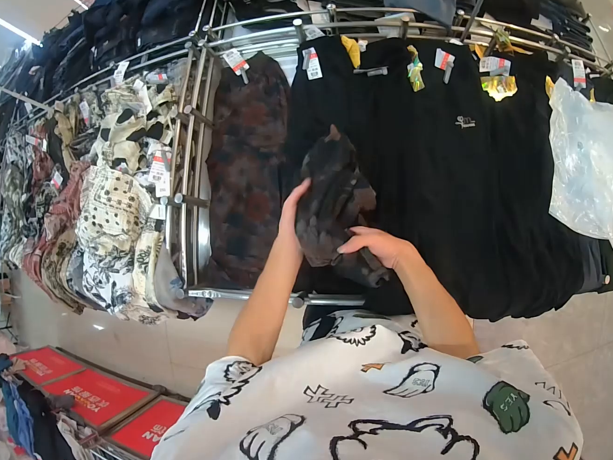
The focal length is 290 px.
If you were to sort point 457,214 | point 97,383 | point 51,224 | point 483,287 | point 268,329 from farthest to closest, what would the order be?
point 97,383, point 51,224, point 457,214, point 483,287, point 268,329

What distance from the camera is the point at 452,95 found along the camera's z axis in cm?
59.6

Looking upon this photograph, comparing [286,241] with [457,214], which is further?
[457,214]

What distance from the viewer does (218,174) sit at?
76.3cm

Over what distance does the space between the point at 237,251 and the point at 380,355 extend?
466 millimetres

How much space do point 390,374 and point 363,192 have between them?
0.995 ft

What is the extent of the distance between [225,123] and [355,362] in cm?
69.0

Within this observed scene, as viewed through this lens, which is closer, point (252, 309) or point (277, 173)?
point (252, 309)

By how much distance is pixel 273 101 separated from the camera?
0.742 metres

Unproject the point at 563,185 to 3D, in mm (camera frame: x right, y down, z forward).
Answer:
(730, -117, 555)

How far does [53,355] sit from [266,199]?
2.499 m

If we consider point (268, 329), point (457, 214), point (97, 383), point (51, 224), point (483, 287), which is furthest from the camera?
point (97, 383)

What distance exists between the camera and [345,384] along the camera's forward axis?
344 mm

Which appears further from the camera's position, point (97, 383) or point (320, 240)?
point (97, 383)

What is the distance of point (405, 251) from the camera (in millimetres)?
458

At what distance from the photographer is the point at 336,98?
2.293 feet

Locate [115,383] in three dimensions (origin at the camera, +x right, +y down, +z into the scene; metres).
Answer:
(-1.303, 1.070, 1.426)

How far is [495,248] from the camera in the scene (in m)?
0.566

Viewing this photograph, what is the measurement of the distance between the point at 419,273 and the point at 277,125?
0.534m

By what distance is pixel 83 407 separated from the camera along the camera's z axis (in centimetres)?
102.6

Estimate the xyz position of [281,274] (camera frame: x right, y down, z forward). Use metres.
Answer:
(-0.042, 0.076, 0.486)

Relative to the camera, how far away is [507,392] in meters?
0.209

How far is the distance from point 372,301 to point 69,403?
1778 millimetres
